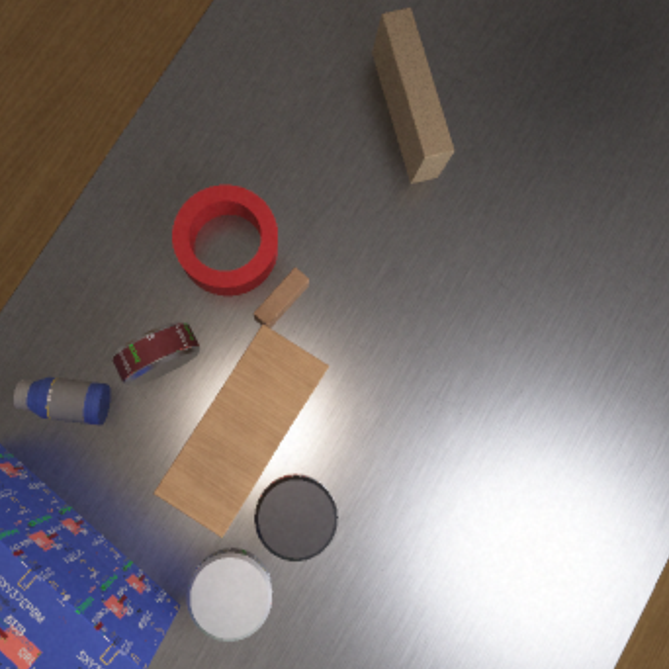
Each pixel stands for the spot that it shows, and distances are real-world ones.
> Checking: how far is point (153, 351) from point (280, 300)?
Around 14.2 centimeters
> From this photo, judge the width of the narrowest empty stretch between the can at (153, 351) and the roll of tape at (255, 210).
Around 4.5 centimeters
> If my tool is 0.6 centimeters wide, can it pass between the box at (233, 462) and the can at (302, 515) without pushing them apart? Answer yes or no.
Yes
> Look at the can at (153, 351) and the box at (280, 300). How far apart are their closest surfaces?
Around 6.4 centimeters
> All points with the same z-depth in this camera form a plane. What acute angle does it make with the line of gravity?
Around 81 degrees
